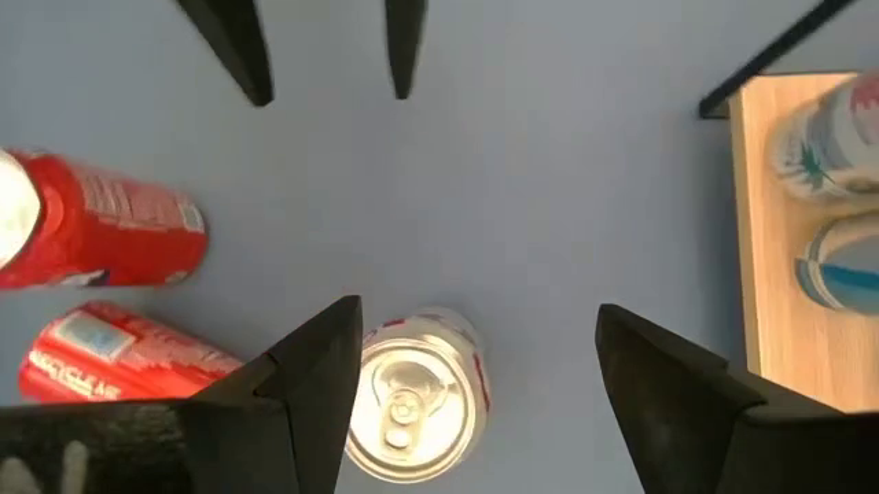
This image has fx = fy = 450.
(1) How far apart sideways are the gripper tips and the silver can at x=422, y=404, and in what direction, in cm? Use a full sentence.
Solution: Measured sideways from the fingers, the position of the silver can at x=422, y=404 is 1.8 cm left.
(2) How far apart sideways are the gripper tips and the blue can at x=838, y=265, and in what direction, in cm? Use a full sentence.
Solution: Measured sideways from the fingers, the position of the blue can at x=838, y=265 is 18.2 cm right.
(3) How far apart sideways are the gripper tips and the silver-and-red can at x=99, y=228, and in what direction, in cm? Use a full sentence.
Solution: Measured sideways from the fingers, the position of the silver-and-red can at x=99, y=228 is 17.2 cm left.
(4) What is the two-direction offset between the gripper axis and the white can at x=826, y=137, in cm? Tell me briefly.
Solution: Shift 16.7 cm right and 3.2 cm up.
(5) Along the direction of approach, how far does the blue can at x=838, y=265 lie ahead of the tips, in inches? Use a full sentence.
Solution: The blue can at x=838, y=265 lies ahead of the gripper tips, along the gripper axis, by 4.0 in.
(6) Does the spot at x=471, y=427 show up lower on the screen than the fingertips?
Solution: Yes.
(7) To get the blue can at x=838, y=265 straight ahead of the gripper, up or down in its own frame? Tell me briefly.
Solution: Move down.
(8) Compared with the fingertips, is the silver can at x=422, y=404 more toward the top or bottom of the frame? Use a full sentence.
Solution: The silver can at x=422, y=404 is closer to the bottom edge than the fingertips.
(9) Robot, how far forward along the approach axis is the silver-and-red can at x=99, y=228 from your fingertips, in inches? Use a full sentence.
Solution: Projected onto the approach axis, the distance from the fingertips to the silver-and-red can at x=99, y=228 comes to 4.0 in.
